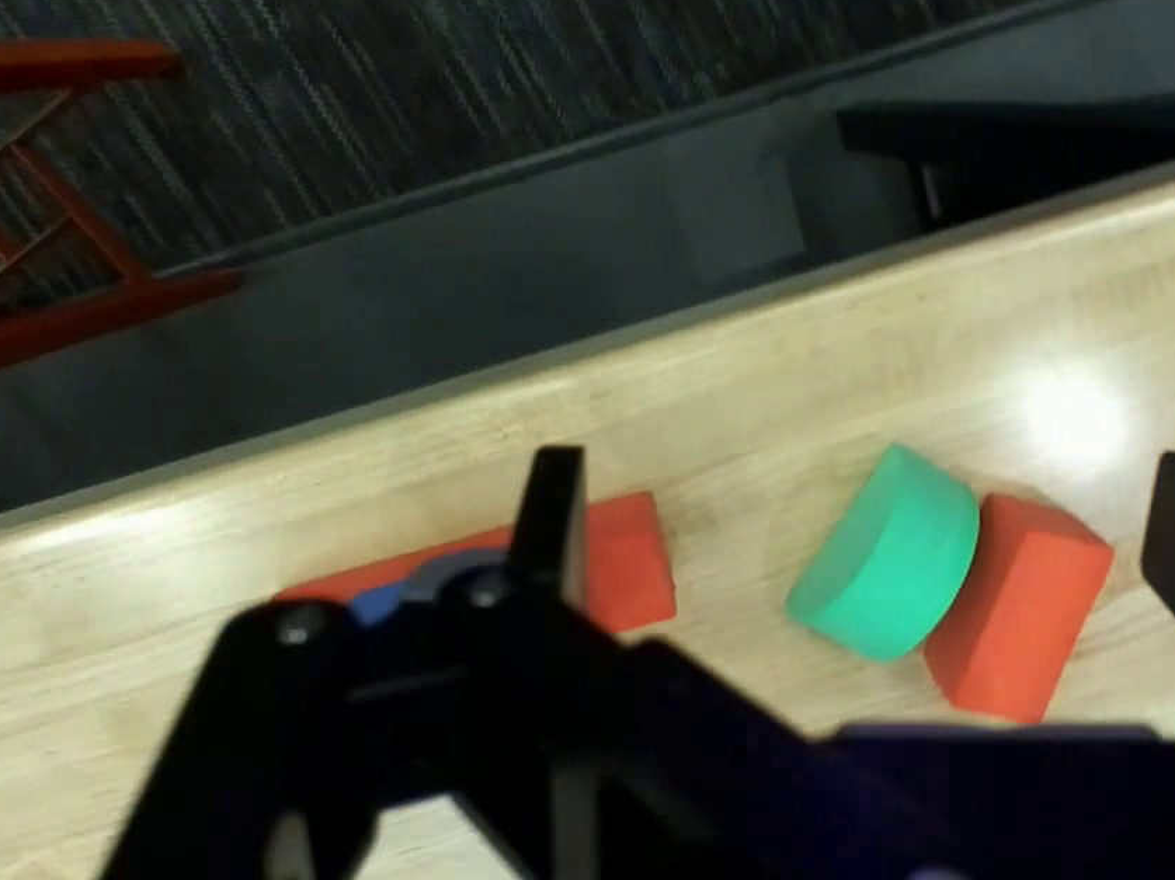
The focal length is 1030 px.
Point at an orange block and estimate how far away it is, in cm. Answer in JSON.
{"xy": [1000, 643], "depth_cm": 38.2}
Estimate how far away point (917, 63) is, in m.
1.34
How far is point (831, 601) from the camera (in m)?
0.38
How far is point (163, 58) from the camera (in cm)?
123.3
